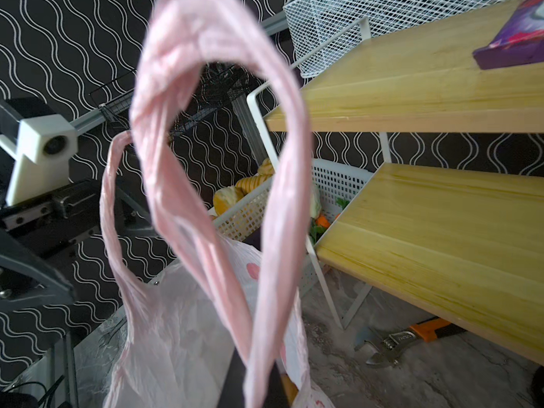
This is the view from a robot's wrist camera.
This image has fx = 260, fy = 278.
The distance of the surface at (17,180) from the surface at (462,161) is about 62.7 cm.
The nearer to the camera, of the surface at (88,54) and the surface at (518,78), is the surface at (518,78).
In the real scene, the surface at (518,78) and the surface at (91,154) are separated by 70.9 cm, point to point.
The actual distance between the surface at (88,54) and the surface at (219,181) is close to 44.9 cm.
For the surface at (91,154) versus the surface at (17,180), closer to the camera is the surface at (17,180).
The picture puts the surface at (512,312) at a depth of 21.9 cm.
